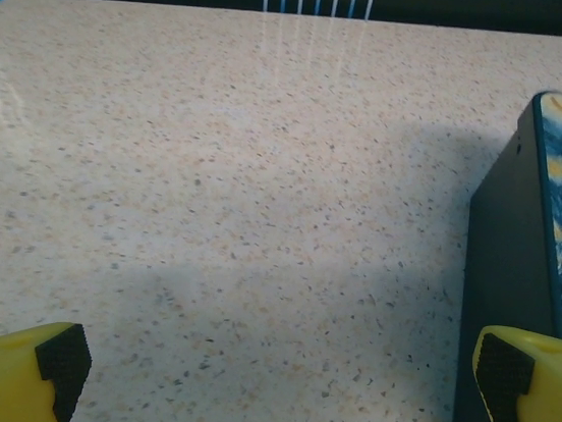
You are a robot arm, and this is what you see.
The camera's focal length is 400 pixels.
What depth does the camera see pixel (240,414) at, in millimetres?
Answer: Pixel (240,414) sits about 163 mm away.
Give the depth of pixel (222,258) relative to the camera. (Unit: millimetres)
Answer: It's roughly 209 mm from the lens.
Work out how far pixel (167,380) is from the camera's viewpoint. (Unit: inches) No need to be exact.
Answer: Roughly 7 in.
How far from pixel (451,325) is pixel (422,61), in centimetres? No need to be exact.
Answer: 26 cm or so.
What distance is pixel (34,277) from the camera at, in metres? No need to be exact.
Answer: Around 0.19 m.
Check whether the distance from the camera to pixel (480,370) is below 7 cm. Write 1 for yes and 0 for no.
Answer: 0
